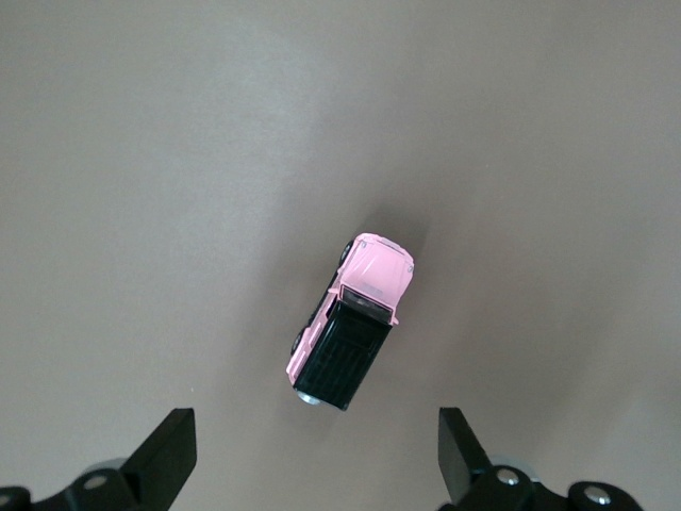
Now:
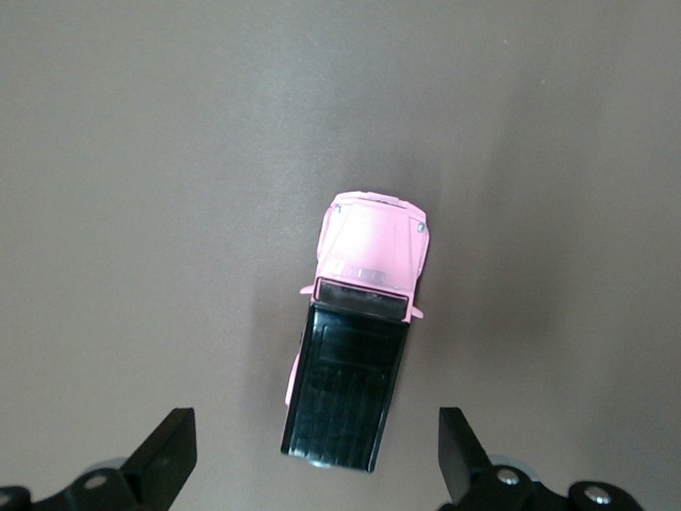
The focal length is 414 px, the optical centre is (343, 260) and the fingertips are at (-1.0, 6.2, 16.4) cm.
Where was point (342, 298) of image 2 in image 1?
[354, 301]
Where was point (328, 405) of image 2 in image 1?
[331, 364]
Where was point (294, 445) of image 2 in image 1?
[302, 384]
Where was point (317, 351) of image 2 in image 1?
[334, 330]
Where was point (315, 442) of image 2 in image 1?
[316, 385]
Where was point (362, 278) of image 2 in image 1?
[368, 292]
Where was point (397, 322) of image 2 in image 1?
[385, 323]
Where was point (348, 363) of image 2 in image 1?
[350, 342]
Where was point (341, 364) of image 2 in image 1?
[346, 341]
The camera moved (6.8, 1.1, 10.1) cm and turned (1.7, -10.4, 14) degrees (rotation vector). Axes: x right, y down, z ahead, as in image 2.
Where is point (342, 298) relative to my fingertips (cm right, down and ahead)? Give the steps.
Match in image 1: (354, 301)
Lens distortion: small
With the camera's turn undone = (354, 301) rotated by (-1.7, 10.4, -14) degrees = (441, 301)
Disparity in x = 441 - 342 = 99 px
Pixels from centre = 441 - 343 = 98 px
Depth = (focal length * move right - pixels from centre * move ahead) / disparity = (414 * 6.8 - 98 * 10.1) / 99 = (2815.2 - 989.8) / 99 = 1825.4 / 99 = 18.4 cm
Right of the camera = (x - centre x) * depth / focal length = (342 - 343) * 18.4 / 414 = 0.0 cm
Down from the camera = (y - centre y) * depth / focal length = (298 - 260) * 18.4 / 414 = 1.7 cm
From the fingertips = (right, down, depth) - fingertips = (0.0, 1.7, 18.4) - (-1.0, 6.2, 16.4) = (1.0, -4.5, 2.0) cm
Would closing now pinch that exact spot? no
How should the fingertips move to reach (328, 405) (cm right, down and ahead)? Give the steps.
Match in image 1: (331, 364)
Lens distortion: small
With the camera's turn undone = (331, 364) rotated by (-1.7, 10.4, -14) degrees = (434, 369)
Disparity in x = 434 - 328 = 106 px
Pixels from centre = 434 - 343 = 91 px
Depth = (focal length * move right - pixels from centre * move ahead) / disparity = (414 * 6.8 - 91 * 10.1) / 106 = (2815.2 - 919.1) / 106 = 1896.1 / 106 = 17.9 cm
Right of the camera = (x - centre x) * depth / focal length = (328 - 343) * 17.9 / 414 = -0.6 cm
Down from the camera = (y - centre y) * depth / focal length = (405 - 260) * 17.9 / 414 = 6.3 cm
From the fingertips = (right, down, depth) - fingertips = (-0.6, 6.3, 17.9) - (-1.0, 6.2, 16.4) = (0.4, 0.1, 1.5) cm
Would closing now pinch that exact spot? maybe
